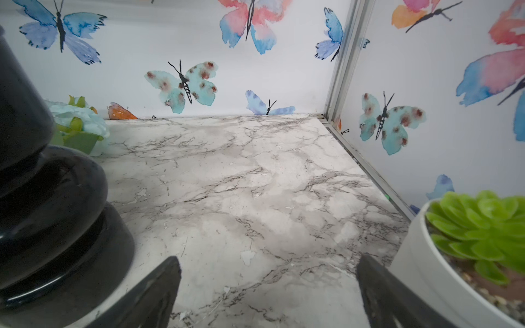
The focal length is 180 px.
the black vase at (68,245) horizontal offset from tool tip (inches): 5 to the left
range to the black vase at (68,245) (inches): 5
